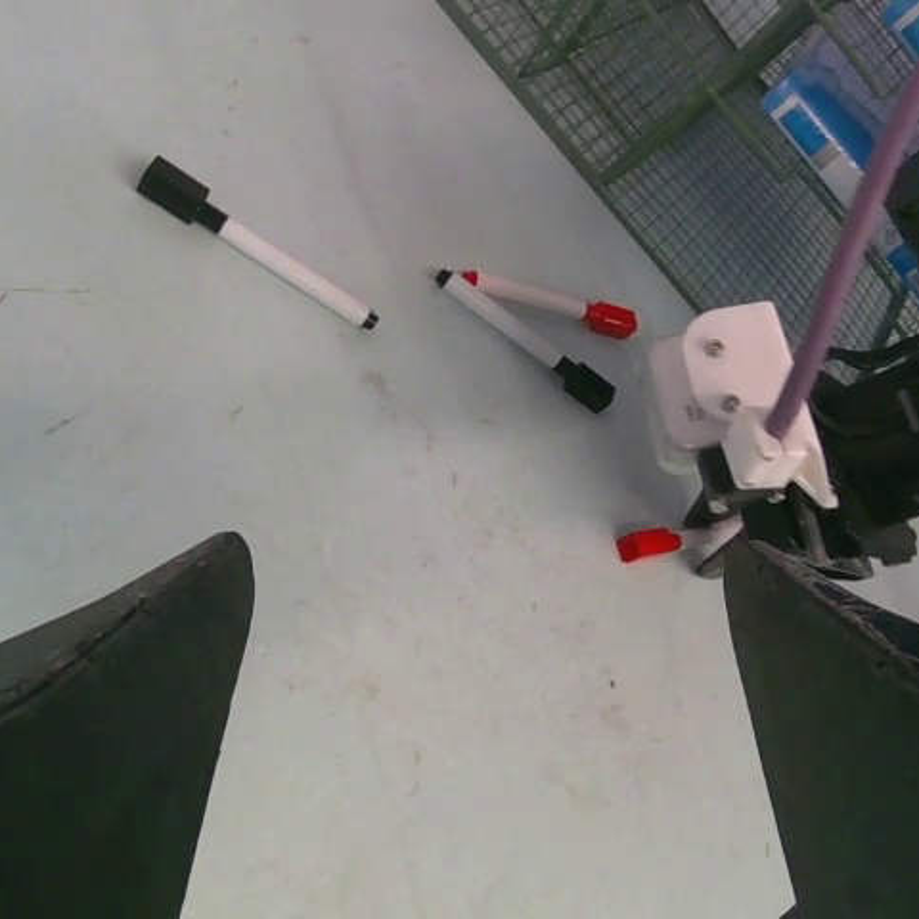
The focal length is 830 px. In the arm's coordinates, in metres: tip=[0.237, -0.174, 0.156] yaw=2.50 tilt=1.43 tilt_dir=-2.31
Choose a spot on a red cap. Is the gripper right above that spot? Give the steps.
Red cap: pixel (648, 544)
Going straight down, the gripper lands at: (222, 715)
Gap right in the image: about 0.179 m
Gap up in the image: about 0.098 m
Image right, in the arm's axes = (cos(yaw), sin(yaw)) = (cos(2.50), sin(2.50)) = (-0.801, 0.598)
Image up, in the arm's axes = (-sin(yaw), cos(yaw)) = (-0.598, -0.801)
Move = gap right * image right + gap up * image up = 0.179 * (-0.801, 0.598) + 0.098 * (-0.598, -0.801) = (-0.202, 0.029) m
Target = tip + move = (0.237, -0.174) + (-0.202, 0.029) = (0.035, -0.145) m
Distance to move = sqrt((-0.202)^2 + 0.029^2) = 0.204 m
Lined up (within 0.02 m)? 0.204 >= 0.02, so no
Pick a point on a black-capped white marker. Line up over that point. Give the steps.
Black-capped white marker: pixel (169, 186)
Going straight down, the gripper lands at: (222, 715)
Gap right in the image: about -0.057 m
Gap up in the image: about 0.186 m
Image right, in the arm's axes = (cos(yaw), sin(yaw)) = (cos(2.50), sin(2.50)) = (-0.801, 0.598)
Image up, in the arm's axes = (-sin(yaw), cos(yaw)) = (-0.598, -0.801)
Move = gap right * image right + gap up * image up = -0.057 * (-0.801, 0.598) + 0.186 * (-0.598, -0.801) = (-0.066, -0.183) m
Target = tip + move = (0.237, -0.174) + (-0.066, -0.183) = (0.171, -0.357) m
Distance to move = sqrt((-0.066)^2 + (-0.183)^2) = 0.195 m
Lined up before moving (within 0.02 m)? 0.195 >= 0.02, so no
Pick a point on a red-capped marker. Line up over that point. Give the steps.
Red-capped marker: pixel (609, 316)
Going straight down, the gripper lands at: (222, 715)
Gap right in the image: about 0.163 m
Gap up in the image: about 0.221 m
Image right, in the arm's axes = (cos(yaw), sin(yaw)) = (cos(2.50), sin(2.50)) = (-0.801, 0.598)
Image up, in the arm's axes = (-sin(yaw), cos(yaw)) = (-0.598, -0.801)
Move = gap right * image right + gap up * image up = 0.163 * (-0.801, 0.598) + 0.221 * (-0.598, -0.801) = (-0.263, -0.080) m
Target = tip + move = (0.237, -0.174) + (-0.263, -0.080) = (-0.026, -0.254) m
Distance to move = sqrt((-0.263)^2 + (-0.080)^2) = 0.275 m
Lined up before moving (within 0.02 m)? 0.275 >= 0.02, so no
